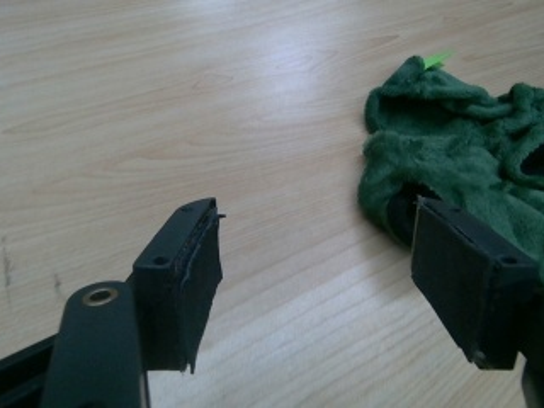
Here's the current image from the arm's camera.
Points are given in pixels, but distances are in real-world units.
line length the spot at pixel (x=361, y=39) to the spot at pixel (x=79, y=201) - 0.270 m
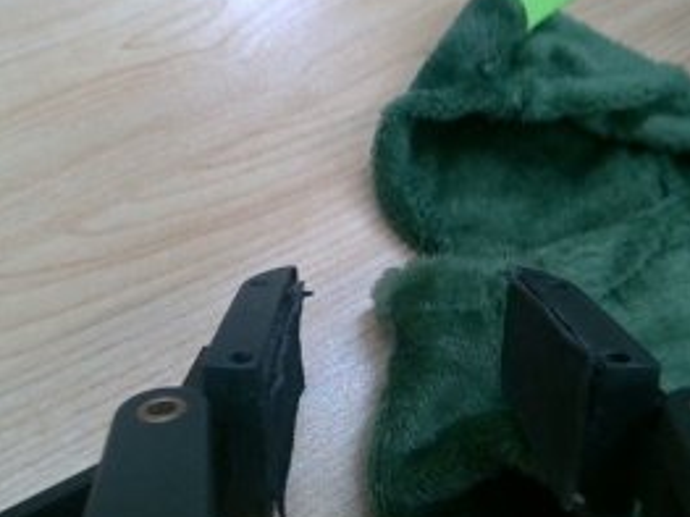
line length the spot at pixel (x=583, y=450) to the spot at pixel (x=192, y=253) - 0.099 m
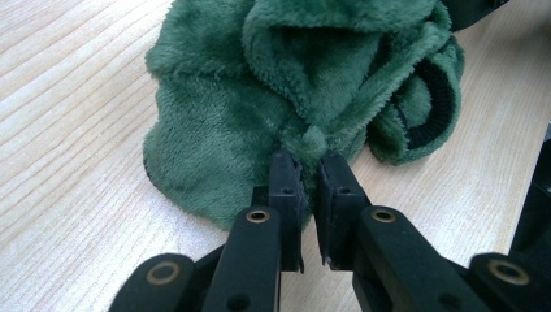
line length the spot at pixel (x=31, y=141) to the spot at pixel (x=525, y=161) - 0.261 m
